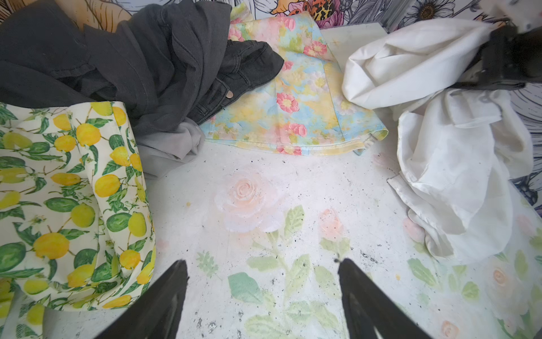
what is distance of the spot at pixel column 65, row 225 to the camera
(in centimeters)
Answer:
About 18.9 centimeters.
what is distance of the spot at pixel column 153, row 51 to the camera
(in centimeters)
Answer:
About 32.7 centimeters.
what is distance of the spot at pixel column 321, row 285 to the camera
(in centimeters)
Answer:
About 27.9 centimeters.
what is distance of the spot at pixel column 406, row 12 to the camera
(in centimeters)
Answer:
About 58.5 centimeters.
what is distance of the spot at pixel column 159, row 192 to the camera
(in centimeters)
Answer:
About 28.8 centimeters.
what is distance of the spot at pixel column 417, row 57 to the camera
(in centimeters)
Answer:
About 32.3 centimeters.
